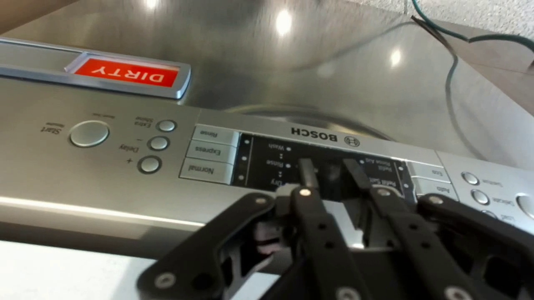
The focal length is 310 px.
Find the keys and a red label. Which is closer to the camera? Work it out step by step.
Keys: pixel (210, 153), depth ≈ 19.0 cm
Red label: pixel (127, 72), depth ≈ 24.7 cm
Depths: 19.0 < 24.7
Closer to the camera: keys
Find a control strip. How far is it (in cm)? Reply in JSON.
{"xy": [100, 179], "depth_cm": 16.7}
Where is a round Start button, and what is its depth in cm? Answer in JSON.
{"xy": [89, 134], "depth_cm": 18.5}
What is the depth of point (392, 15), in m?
0.764
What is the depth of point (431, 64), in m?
0.492
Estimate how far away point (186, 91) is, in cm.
26.7
